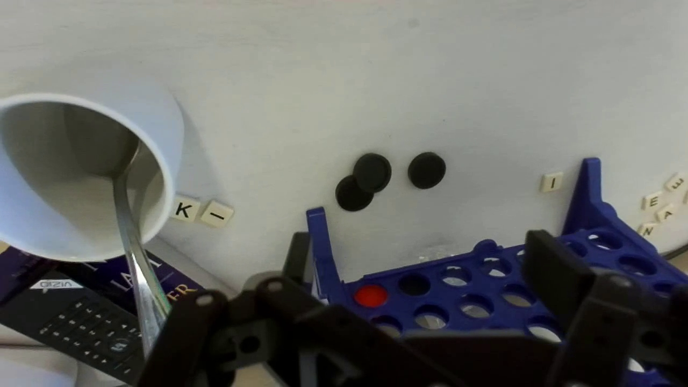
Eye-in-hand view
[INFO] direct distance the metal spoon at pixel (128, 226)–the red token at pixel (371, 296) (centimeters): 17.5
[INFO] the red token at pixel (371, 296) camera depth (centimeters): 29.9
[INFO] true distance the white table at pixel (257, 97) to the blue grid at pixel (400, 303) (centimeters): 17.8
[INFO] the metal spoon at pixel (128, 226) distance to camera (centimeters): 19.3
